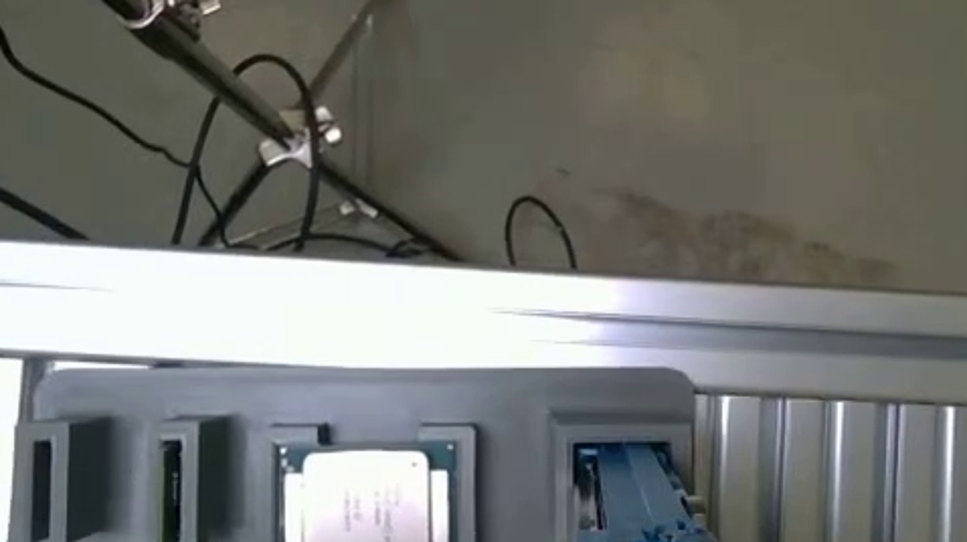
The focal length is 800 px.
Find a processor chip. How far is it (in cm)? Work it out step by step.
Pixel: (367, 518)
Endpoints: (302, 524), (431, 517)
Apparent span = sqrt((431 - 302)^2 + (524 - 517)^2) = 129 px
True span: about 3.8 cm
Distance from the camera = focal length * true span / apparent span = 800 * 3.8 / 129 = 23.6 cm
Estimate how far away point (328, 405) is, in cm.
25.1
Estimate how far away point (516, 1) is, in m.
1.12
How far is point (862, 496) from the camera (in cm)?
27.2
